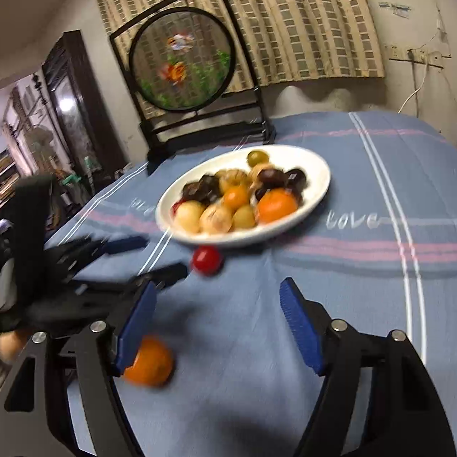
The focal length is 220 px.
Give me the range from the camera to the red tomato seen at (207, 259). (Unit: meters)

0.225

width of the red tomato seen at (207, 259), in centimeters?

3.1

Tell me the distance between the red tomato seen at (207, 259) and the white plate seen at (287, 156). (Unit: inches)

9.3

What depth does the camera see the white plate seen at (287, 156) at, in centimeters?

35.4

